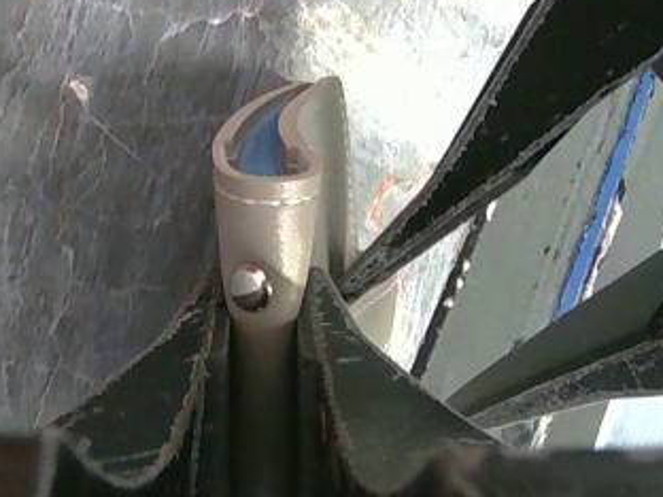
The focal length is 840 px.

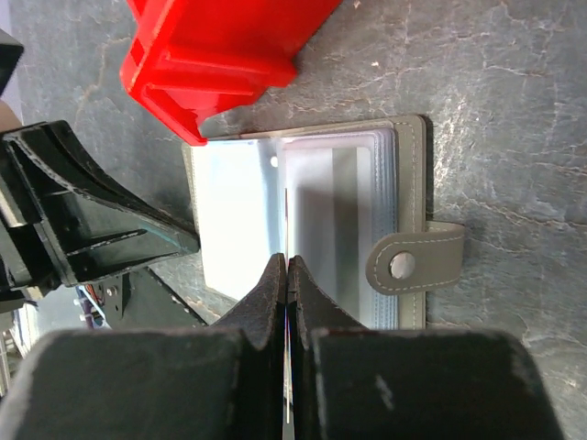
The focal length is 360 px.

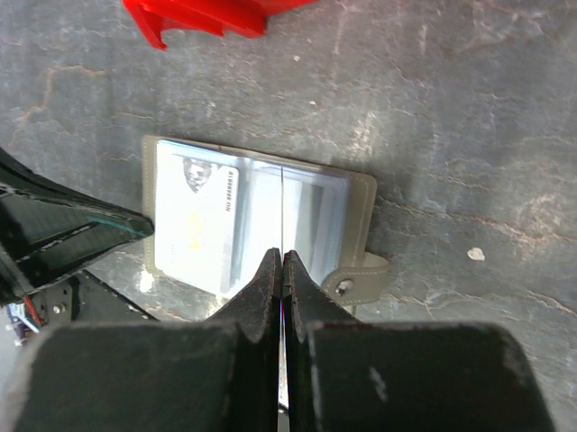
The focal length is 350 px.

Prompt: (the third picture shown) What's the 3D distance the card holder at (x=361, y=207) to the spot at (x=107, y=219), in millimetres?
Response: It comes to 168 mm.

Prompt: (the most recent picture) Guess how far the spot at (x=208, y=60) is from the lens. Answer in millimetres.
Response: 222 mm from the camera.

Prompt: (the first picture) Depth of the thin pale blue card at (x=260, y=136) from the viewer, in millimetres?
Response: It's roughly 132 mm from the lens.

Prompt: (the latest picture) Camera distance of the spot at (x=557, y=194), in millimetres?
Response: 146 mm.

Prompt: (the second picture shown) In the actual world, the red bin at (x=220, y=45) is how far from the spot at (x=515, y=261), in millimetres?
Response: 133 mm

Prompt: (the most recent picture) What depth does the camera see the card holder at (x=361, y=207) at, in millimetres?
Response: 185 mm from the camera.

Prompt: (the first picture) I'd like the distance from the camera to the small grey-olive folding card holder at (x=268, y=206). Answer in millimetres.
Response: 111 mm, roughly.

